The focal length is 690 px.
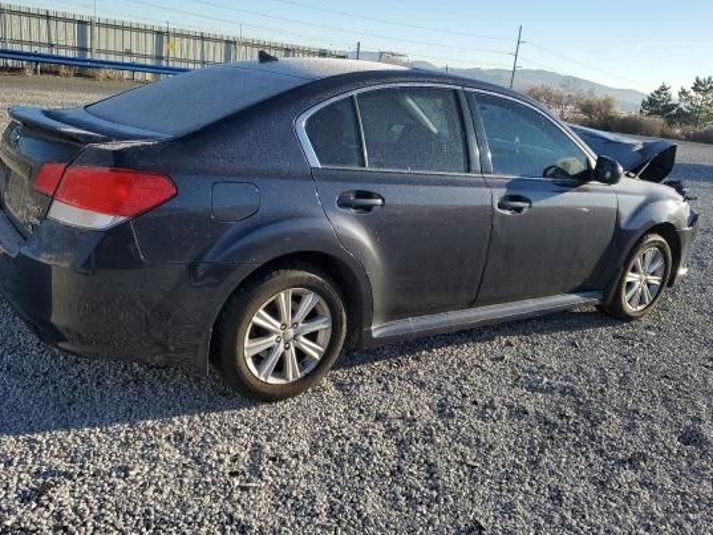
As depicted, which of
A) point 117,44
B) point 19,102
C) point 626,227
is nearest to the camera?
point 626,227

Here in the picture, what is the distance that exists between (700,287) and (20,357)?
5657mm

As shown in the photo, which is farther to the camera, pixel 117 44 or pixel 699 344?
pixel 117 44

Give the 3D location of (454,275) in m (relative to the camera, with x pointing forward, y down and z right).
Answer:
(3.91, 0.04, 0.56)

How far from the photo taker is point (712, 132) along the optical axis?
4393 centimetres

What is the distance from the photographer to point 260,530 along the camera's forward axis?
8.28ft

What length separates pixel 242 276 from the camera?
3121 millimetres

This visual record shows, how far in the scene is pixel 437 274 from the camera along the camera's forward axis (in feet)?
12.6

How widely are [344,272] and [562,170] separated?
1.80 metres

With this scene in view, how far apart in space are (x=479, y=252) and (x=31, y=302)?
2.37 meters

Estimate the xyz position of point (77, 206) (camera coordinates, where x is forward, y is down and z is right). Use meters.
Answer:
(2.87, -0.26, -1.18)

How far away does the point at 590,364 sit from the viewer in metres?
4.36

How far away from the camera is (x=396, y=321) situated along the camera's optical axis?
379cm

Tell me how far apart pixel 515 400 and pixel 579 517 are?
1.00 m

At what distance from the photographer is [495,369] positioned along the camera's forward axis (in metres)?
4.12

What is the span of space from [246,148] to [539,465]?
6.48 ft

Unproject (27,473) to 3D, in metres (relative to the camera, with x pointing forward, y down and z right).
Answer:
(2.70, 0.81, -1.30)

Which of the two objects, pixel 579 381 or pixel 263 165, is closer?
pixel 263 165

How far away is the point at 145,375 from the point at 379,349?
1.41 metres

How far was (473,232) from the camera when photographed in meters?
3.90

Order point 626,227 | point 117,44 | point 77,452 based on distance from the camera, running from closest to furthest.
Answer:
point 77,452 < point 626,227 < point 117,44

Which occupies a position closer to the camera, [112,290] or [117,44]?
[112,290]

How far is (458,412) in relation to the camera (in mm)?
3559
